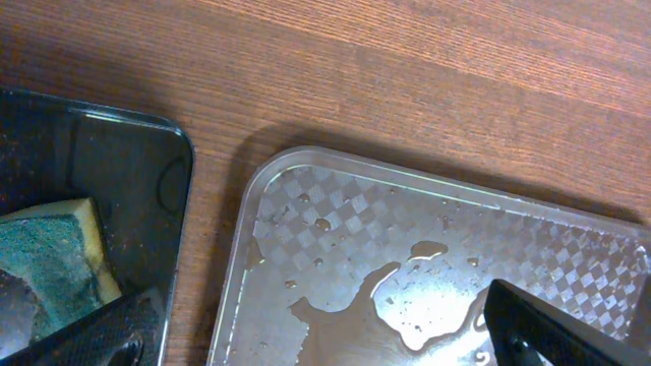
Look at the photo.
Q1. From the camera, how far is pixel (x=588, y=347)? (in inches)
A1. 2.4

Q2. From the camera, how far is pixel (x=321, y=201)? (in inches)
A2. 10.1

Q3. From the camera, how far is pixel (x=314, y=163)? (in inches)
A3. 9.8

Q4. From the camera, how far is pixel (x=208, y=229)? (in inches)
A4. 9.7

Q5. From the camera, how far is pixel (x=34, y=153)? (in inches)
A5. 8.5

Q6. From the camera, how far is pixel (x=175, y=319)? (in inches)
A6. 9.8

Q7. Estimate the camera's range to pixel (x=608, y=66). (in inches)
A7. 11.6

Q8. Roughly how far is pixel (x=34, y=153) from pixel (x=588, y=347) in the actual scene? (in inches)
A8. 11.5

